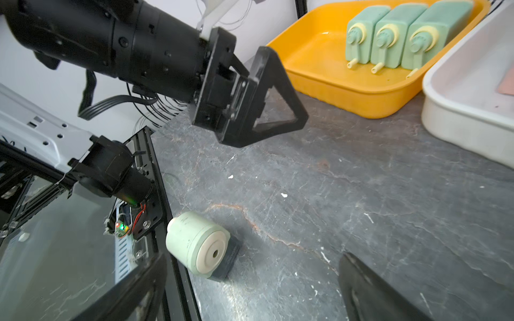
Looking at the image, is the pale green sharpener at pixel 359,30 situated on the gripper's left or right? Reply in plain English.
In the photo, the pale green sharpener at pixel 359,30 is found to the right of the gripper.
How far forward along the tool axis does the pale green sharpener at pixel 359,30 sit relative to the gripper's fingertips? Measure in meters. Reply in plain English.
The axial distance from the jaws to the pale green sharpener at pixel 359,30 is 0.351 meters.
